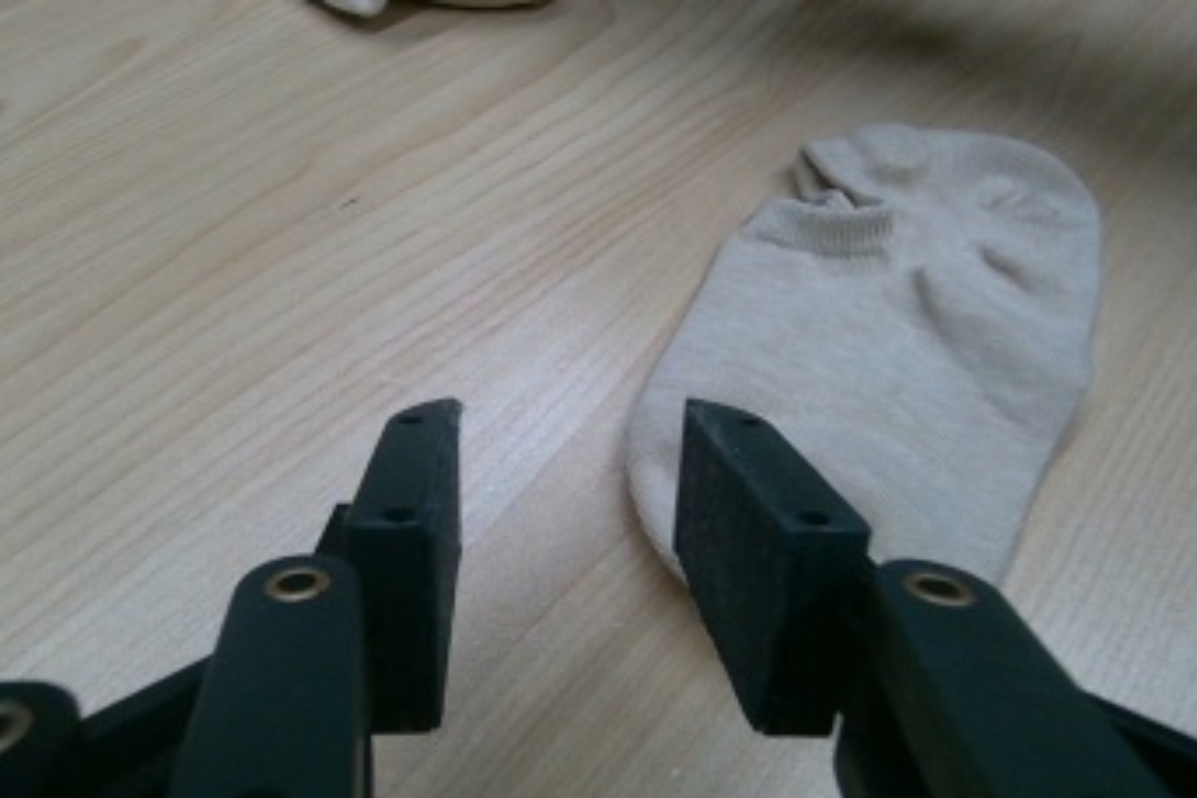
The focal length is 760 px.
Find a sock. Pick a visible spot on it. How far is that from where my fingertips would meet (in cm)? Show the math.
Where the fingertips would meet: at (562, 470), depth ≈ 11.4 cm
Sock: at (890, 320), depth ≈ 18.4 cm
Forward = object depth − fingertip depth = 18.4 − 11.4 = 7.0 cm
Right of the fingertips ≈ 8.6 cm
Down from the fingertips ≈ -3.2 cm
Total distance = √(forward² + right² + down²) = √(7.0² + 8.6² + (-3.2)²) = 11.5 cm
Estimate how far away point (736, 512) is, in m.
0.09
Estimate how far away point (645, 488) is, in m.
0.16
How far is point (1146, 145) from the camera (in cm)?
23.5
